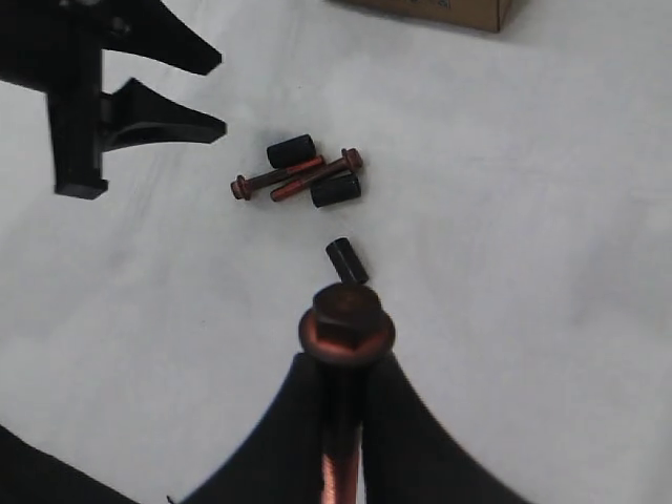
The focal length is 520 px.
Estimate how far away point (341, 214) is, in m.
0.37
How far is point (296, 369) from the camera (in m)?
0.11
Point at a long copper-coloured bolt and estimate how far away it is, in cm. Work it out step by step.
Location: (351, 162)
Opposite edges: (274, 190), (359, 156)
Apparent size = √((359 − 274)² + (190 − 156)²) = 92 px
Actual size ≈ 6.9 cm
Depth = focal length × actual size / apparent size = 520 × 6.9 / 92 = 39.0 cm
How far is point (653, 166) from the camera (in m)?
0.32
